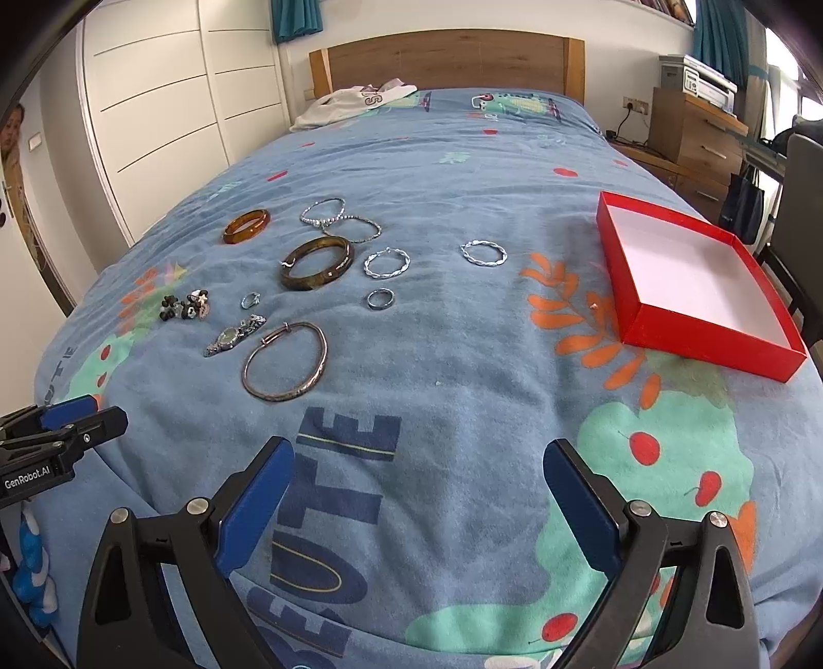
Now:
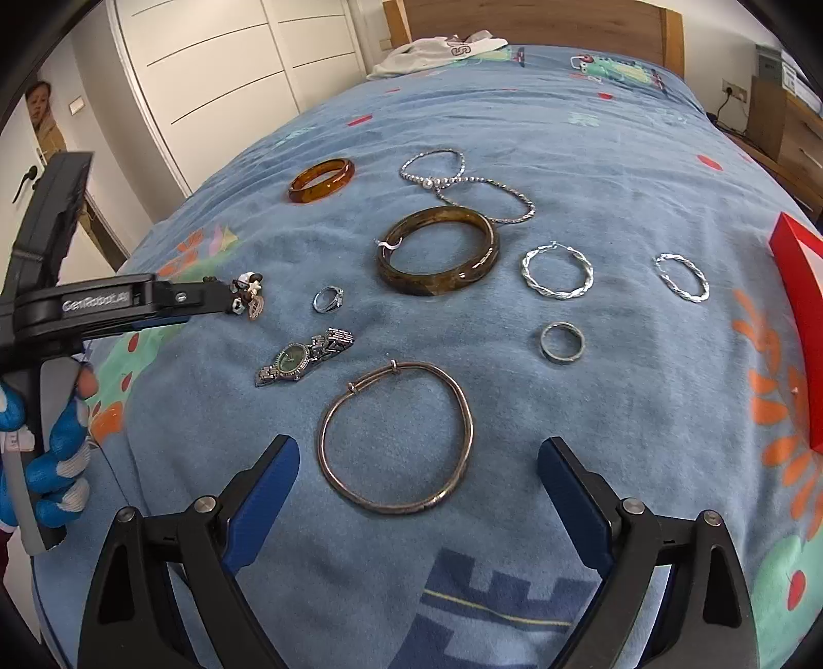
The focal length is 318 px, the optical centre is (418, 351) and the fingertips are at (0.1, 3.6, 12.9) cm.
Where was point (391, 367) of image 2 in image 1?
[284, 327]
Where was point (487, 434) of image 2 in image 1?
[334, 349]
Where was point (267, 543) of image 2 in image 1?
[209, 427]
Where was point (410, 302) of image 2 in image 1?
[298, 293]
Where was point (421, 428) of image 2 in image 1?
[300, 353]
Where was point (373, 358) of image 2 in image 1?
[275, 326]
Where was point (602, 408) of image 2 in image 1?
[400, 325]
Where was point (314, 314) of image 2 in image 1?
[242, 310]
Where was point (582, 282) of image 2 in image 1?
[401, 267]
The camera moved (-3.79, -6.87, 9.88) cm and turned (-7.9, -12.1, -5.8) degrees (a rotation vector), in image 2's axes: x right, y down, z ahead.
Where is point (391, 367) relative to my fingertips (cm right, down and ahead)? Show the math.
Same point in image 1: (284, 327)
Lens distortion: small
Corrected for the turn = (284, 327) rotated by (7.9, 12.1, 5.8) degrees = (361, 275)
Disparity in y = 275 - 367 = -92 px
Pixels from centre = 275 - 351 = -76 px
Depth = (focal length × move down - pixels from centre × move ahead) / disparity = (318 × (-6.87) - (-76) × 9.88) / (-92) = (-2184.66 - (-750.88)) / (-92) = -1433.78 / (-92) = 15.6 cm
Right of the camera = (x - centre x) × depth / focal length = (391 - 418) × 15.6 / 318 = -1.3 cm
Down from the camera = (y - centre y) × depth / focal length = (367 - 351) × 15.6 / 318 = 0.8 cm
Offset = (right, down, depth) - fingertips = (-1.3, 0.8, 15.6) - (0.1, 3.6, 12.9) = (-1.4, -2.8, 2.7) cm
Would closing now pinch that exact spot? no
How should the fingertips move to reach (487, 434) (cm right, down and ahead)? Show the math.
Same point in image 1: (334, 349)
Lens distortion: small
Corrected for the turn = (334, 349) rotated by (7.9, 12.1, 5.8) degrees = (405, 301)
Disparity in y = 301 - 434 = -133 px
Pixels from centre = 301 - 351 = -50 px
Depth = (focal length × move down - pixels from centre × move ahead) / disparity = (318 × (-6.87) - (-50) × 9.88) / (-133) = (-2184.66 - (-494)) / (-133) = -1690.66 / (-133) = 12.7 cm
Right of the camera ≈ 2.9 cm
Down from the camera ≈ 3.5 cm
Offset = (right, down, depth) - fingertips = (2.9, 3.5, 12.7) - (0.1, 3.6, 12.9) = (2.8, -0.1, -0.2) cm
Would closing now pinch that exact spot? maybe
